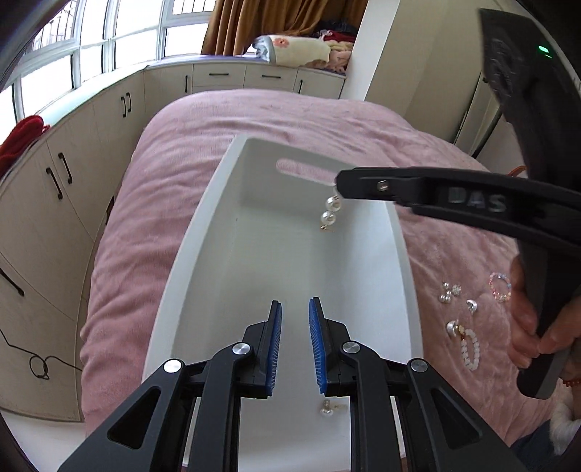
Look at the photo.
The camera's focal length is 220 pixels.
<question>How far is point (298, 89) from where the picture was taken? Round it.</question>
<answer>130cm</answer>
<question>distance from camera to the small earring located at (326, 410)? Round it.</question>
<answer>18cm</answer>
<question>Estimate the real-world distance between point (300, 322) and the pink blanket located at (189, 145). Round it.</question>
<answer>36cm</answer>
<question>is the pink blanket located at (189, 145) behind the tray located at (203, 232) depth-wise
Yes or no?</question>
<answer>yes</answer>
